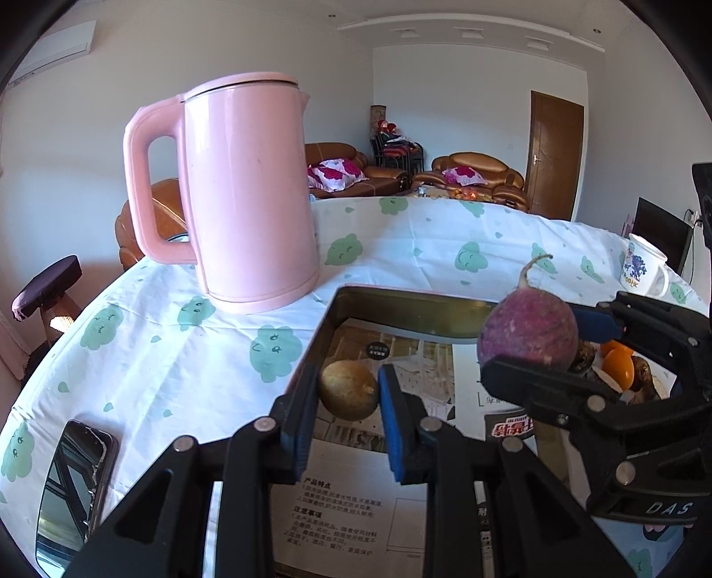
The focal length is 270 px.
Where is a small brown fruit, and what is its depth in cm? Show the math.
Location: (349, 393)
Edges: (349, 359), (349, 421)
Apparent size = 421 - 359 = 62 px
Actual size ~ 2.6 cm
Distance = focal length * actual size / apparent size = 270 * 2.6 / 62 = 11.3 cm
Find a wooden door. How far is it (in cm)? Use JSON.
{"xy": [554, 155], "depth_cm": 270.9}
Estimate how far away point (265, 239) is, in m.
0.24
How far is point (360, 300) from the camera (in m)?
0.22
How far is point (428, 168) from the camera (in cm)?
391.1
